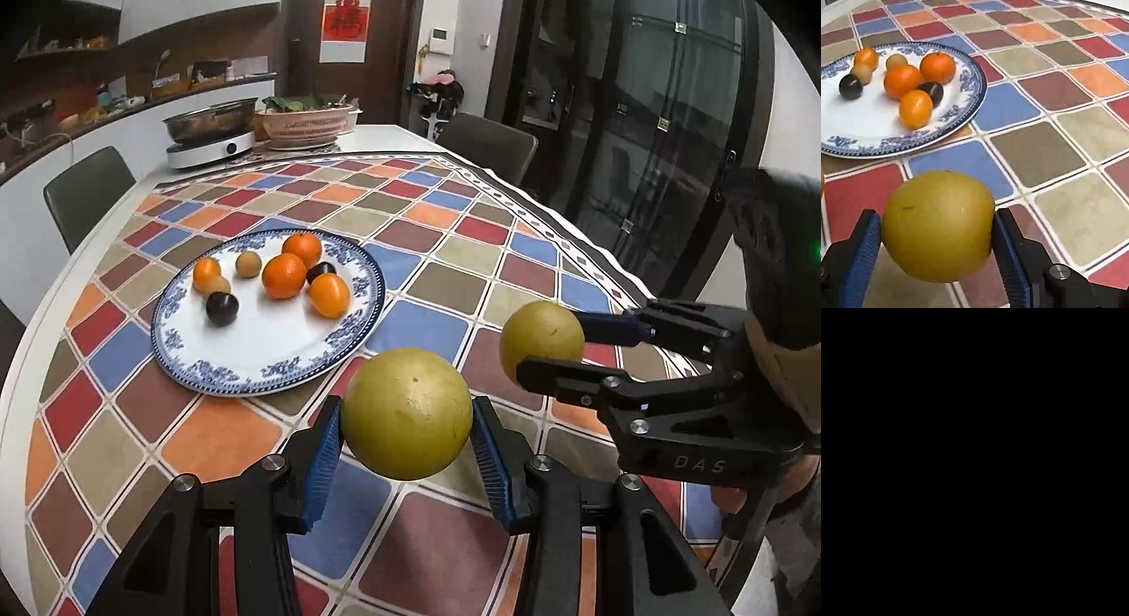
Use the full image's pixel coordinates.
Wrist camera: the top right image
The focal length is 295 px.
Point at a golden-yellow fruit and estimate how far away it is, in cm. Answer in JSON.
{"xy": [939, 226], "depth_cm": 10.1}
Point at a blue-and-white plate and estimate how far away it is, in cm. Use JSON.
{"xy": [883, 149], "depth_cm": 24.6}
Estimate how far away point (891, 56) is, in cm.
35.0
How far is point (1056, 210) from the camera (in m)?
0.203
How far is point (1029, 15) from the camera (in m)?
0.494
